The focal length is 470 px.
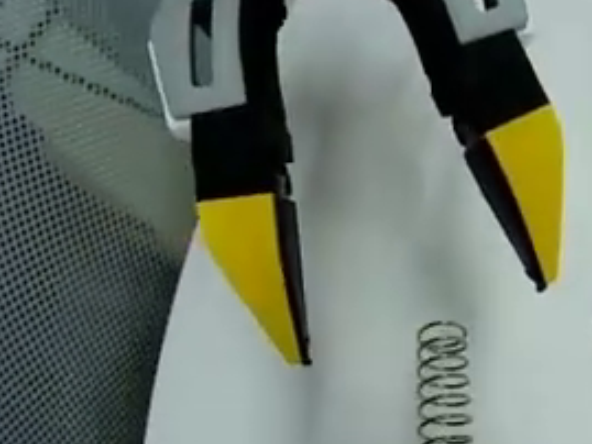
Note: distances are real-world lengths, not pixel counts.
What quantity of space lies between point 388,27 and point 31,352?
0.266 meters

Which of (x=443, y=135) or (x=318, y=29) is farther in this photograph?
(x=318, y=29)

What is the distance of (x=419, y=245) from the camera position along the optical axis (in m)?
0.206

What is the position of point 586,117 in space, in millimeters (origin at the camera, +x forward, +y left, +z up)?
(213, -152, 61)

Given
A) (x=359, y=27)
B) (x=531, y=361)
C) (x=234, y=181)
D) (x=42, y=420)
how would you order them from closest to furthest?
(x=234, y=181) → (x=531, y=361) → (x=42, y=420) → (x=359, y=27)

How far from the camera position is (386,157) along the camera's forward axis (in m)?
0.229

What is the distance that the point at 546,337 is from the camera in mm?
175

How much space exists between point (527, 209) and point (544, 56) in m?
0.184

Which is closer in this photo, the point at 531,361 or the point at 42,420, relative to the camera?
the point at 531,361

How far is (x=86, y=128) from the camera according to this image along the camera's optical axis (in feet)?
0.727

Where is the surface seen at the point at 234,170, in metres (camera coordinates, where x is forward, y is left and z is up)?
(0.113, 0.015, 0.013)

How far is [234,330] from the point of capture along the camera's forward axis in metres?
0.212

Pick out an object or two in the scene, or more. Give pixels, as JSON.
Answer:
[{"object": "spring", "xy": [441, 392]}]

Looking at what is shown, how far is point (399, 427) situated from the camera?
0.176 meters

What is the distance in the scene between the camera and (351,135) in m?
0.239

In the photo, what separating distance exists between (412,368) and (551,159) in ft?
0.377

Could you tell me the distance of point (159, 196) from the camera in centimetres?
26.9

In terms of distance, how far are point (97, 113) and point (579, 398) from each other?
26.8 cm
